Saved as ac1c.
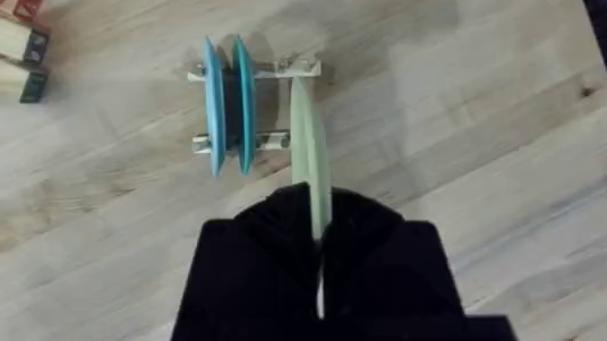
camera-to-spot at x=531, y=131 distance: 44 cm
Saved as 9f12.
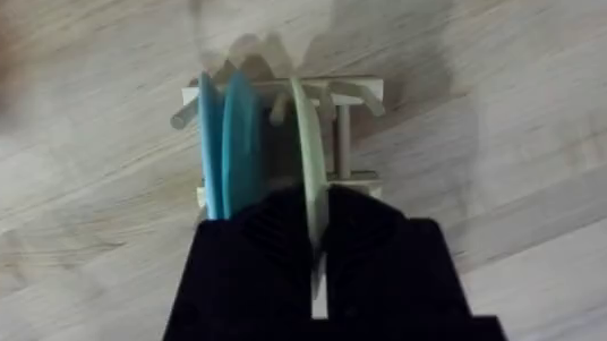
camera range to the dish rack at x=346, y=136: 28 cm
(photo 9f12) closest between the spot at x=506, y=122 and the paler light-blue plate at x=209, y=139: the paler light-blue plate at x=209, y=139
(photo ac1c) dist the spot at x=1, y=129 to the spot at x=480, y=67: 47 cm
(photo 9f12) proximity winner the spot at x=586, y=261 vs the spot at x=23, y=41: the spot at x=23, y=41
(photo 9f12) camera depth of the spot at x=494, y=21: 26 cm
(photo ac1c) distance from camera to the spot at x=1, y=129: 40 cm
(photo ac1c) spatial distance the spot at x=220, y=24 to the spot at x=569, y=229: 43 cm
